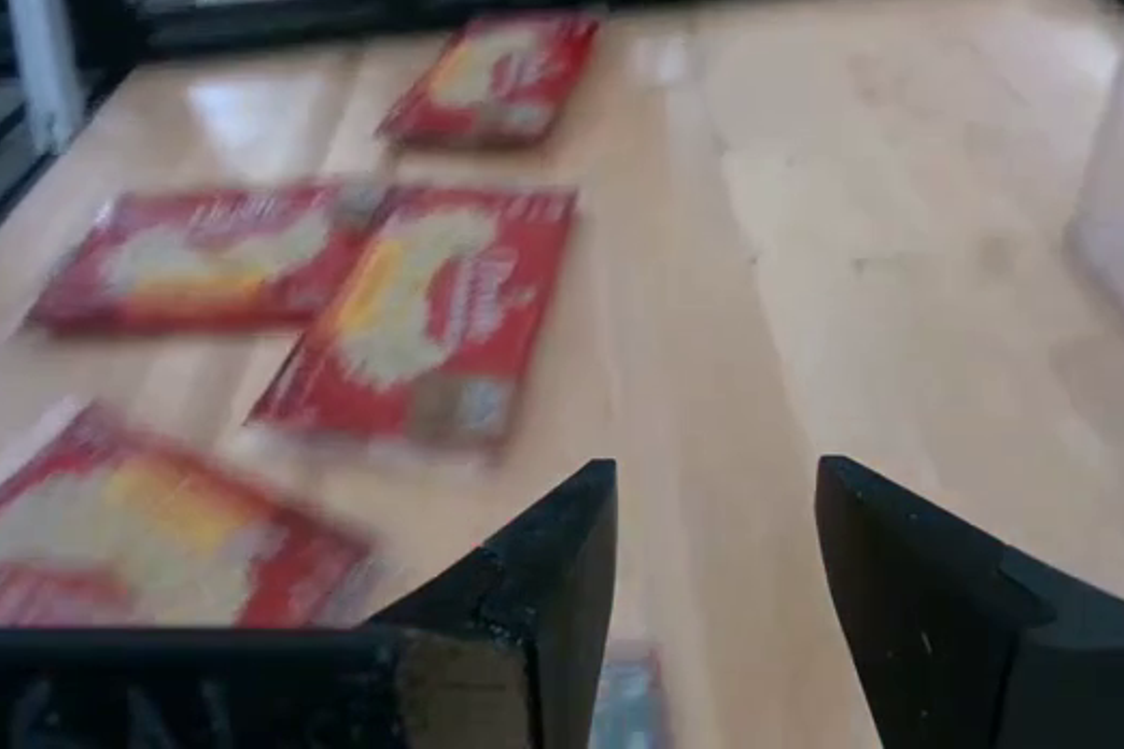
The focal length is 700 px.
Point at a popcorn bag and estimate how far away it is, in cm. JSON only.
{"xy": [220, 261], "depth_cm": 33.9}
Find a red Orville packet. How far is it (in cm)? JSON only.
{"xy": [401, 371], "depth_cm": 28.2}
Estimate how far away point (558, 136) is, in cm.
41.8
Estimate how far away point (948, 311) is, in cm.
30.5
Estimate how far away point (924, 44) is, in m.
0.465
